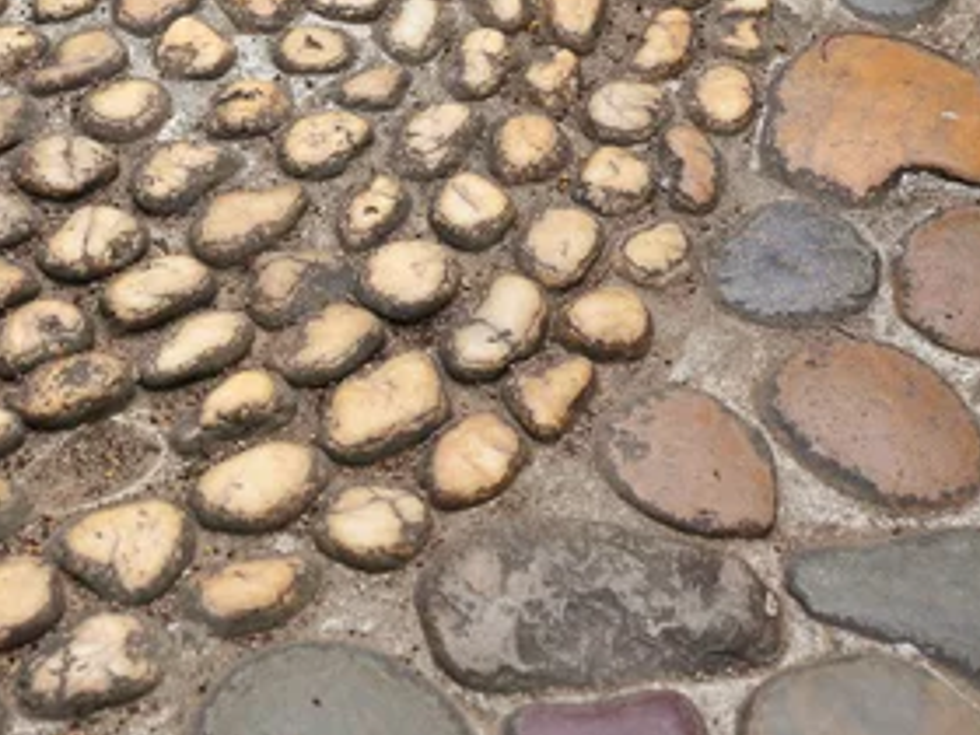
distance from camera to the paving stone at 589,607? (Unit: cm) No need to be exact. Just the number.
107
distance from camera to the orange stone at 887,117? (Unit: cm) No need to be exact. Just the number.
123
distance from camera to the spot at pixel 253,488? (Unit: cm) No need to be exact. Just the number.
108
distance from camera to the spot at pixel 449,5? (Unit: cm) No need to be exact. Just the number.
125
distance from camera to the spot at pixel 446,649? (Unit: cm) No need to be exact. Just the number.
105
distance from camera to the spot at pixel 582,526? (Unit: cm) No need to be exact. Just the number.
109
